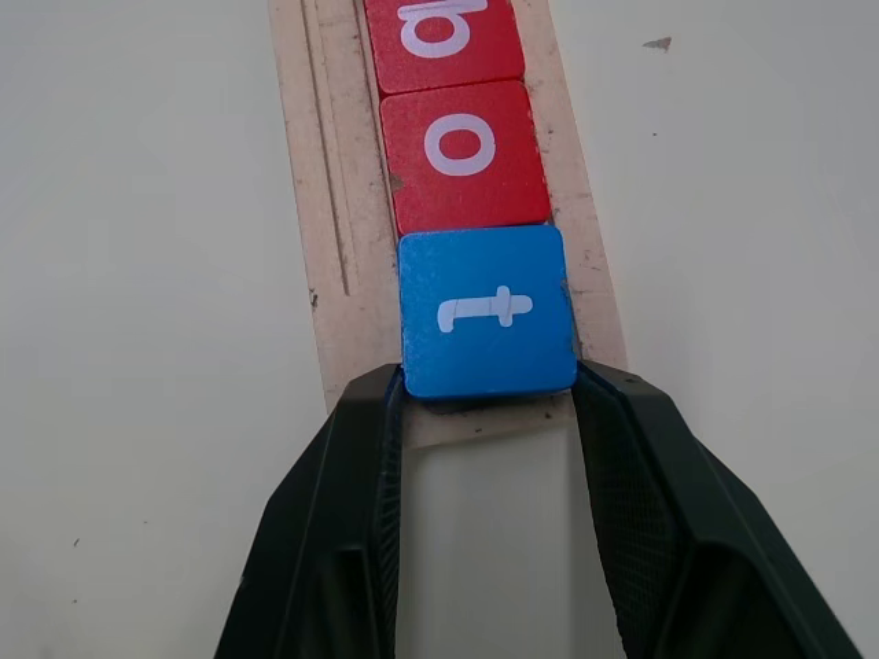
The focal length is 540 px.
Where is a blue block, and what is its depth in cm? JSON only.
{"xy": [484, 291], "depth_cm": 9.3}
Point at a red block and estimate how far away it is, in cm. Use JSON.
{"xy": [464, 165], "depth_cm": 10.8}
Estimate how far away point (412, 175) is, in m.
0.108
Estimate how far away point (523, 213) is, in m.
0.108
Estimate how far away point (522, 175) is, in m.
0.108
